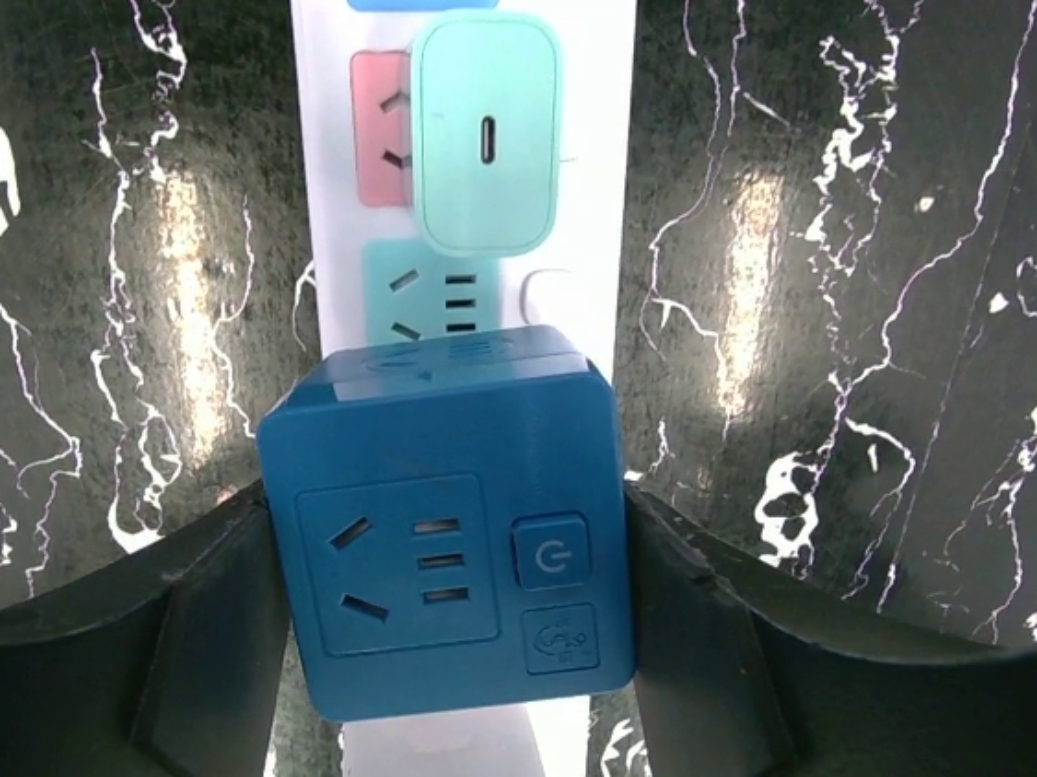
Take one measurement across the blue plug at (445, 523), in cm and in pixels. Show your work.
Actual span ≈ 5.7 cm
Edge pixels: (278, 543), (621, 503)
Span in pixels = √((621 − 278)² + (543 − 503)²) = 345 px
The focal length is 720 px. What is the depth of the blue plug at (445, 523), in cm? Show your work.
Depth = focal length × actual span ÷ span in pixels = 720 × 5.7 ÷ 345 = 11.9 cm
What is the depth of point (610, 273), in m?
0.188
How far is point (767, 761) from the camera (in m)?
0.073
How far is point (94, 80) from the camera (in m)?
0.180
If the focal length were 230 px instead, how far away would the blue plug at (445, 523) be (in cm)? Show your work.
Depth = focal length × actual span ÷ span in pixels = 230 × 5.7 ÷ 345 = 3.8 cm
